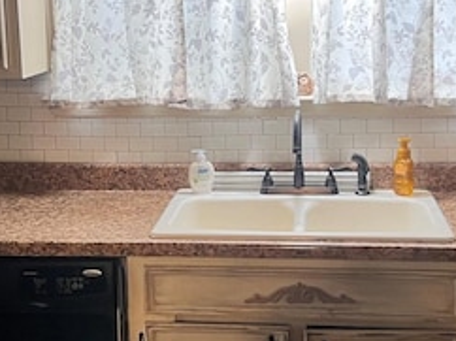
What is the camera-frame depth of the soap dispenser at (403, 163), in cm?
259.8
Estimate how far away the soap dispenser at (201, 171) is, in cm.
264.1
